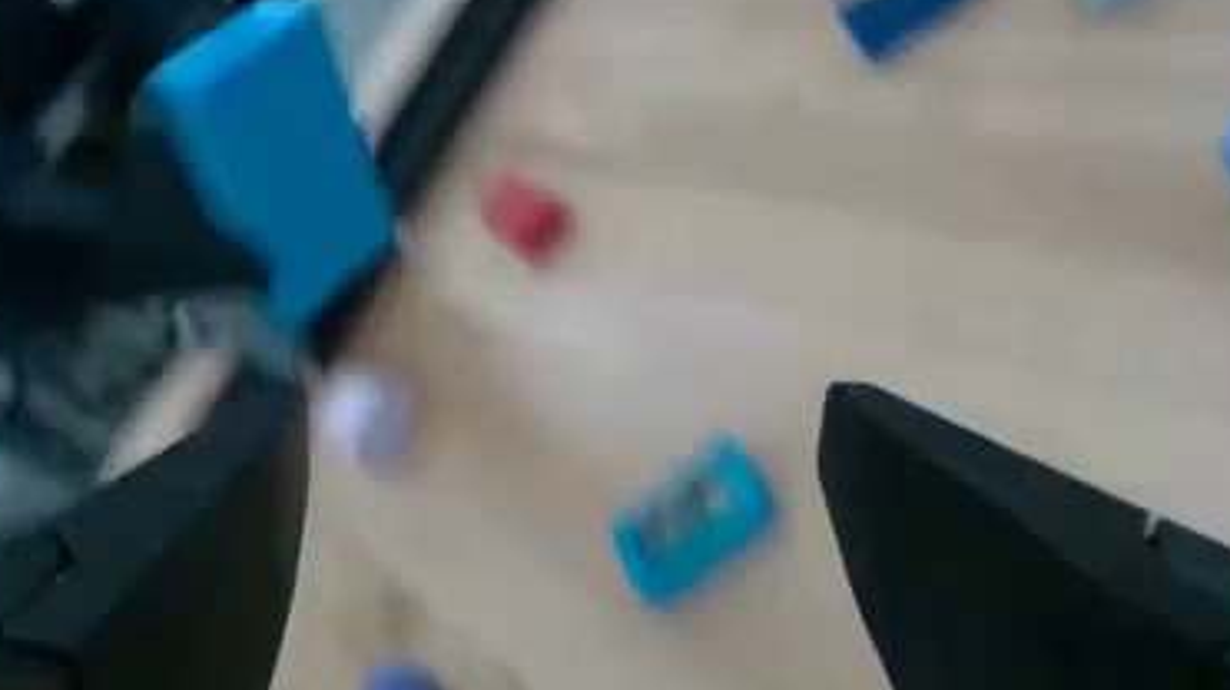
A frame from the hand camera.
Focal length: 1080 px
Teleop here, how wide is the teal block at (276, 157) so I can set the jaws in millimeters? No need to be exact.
Somewhere near 38 millimetres.

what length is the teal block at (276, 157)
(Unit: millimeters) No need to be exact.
Looks like 64 millimetres.

